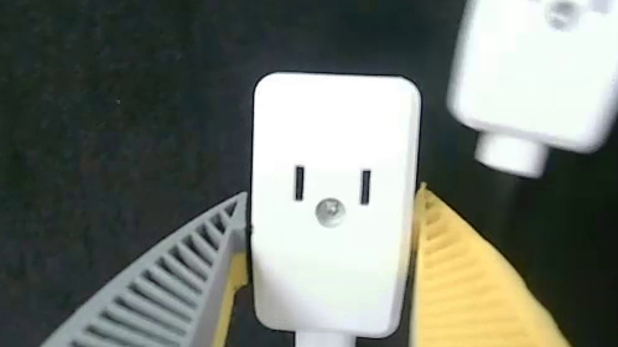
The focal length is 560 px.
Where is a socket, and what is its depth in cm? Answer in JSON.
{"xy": [333, 195], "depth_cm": 10.6}
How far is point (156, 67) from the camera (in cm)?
13.9
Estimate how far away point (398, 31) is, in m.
0.130
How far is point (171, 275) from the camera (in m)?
0.099
